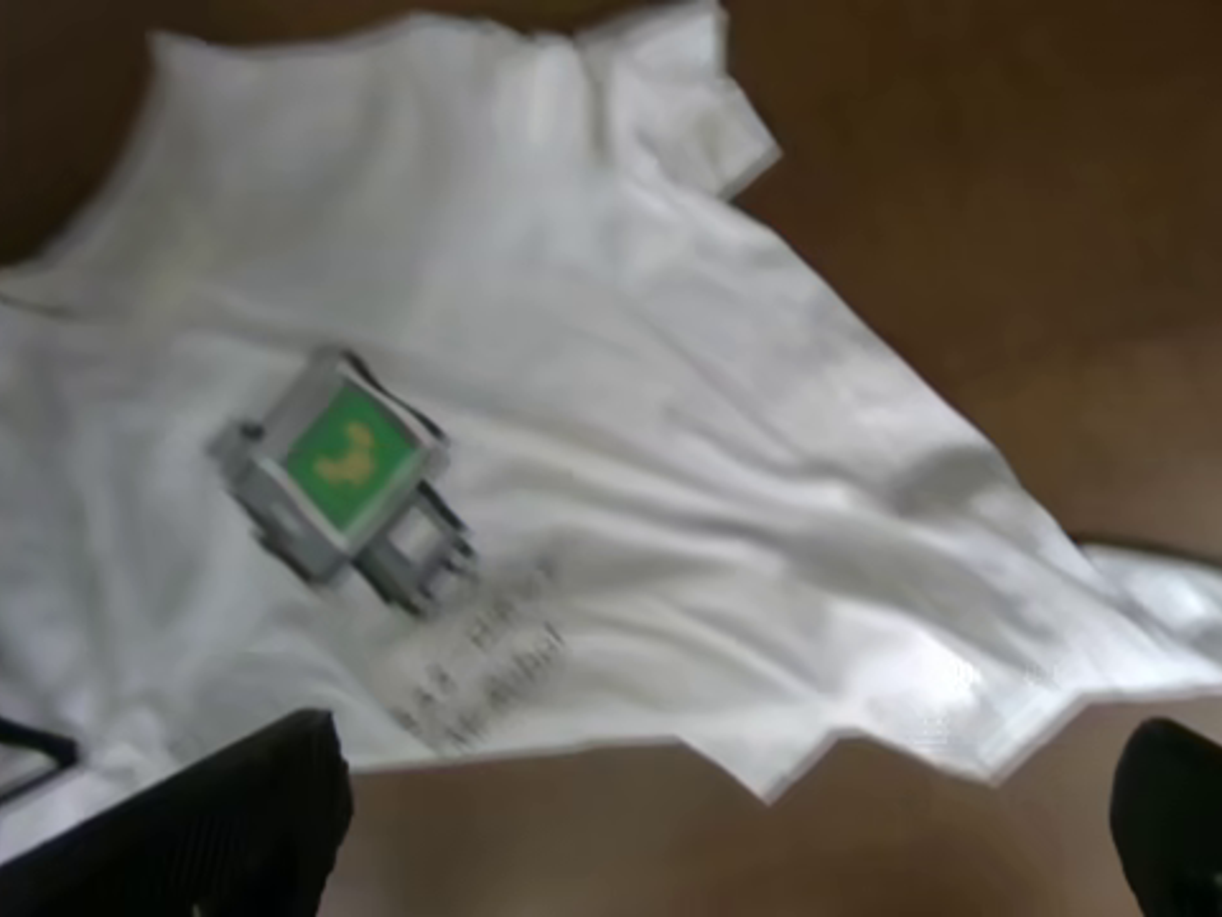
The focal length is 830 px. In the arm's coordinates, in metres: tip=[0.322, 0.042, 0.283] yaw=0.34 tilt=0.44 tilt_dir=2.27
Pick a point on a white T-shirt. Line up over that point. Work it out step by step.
White T-shirt: at (421, 192)
Where the gripper would land: (833, 521)
Error right in the picture ≈ -0.206 m
Error up in the picture ≈ 0.161 m
Picture right, in the arm's axes = (cos(yaw), sin(yaw)) = (cos(0.34), sin(0.34)) = (0.943, 0.333)
Picture up, in the arm's axes = (-sin(yaw), cos(yaw)) = (-0.333, 0.943)
Move = error right * picture right + error up * picture up = -0.206 * (0.943, 0.333) + 0.161 * (-0.333, 0.943) = (-0.248, 0.083) m
New position = tip + move = (0.322, 0.042) + (-0.248, 0.083) = (0.074, 0.125) m
Length of the move = sqrt((-0.248)^2 + 0.083^2) = 0.262 m
Lined up to begin with (within 0.02 m)? 0.262 >= 0.02, so no
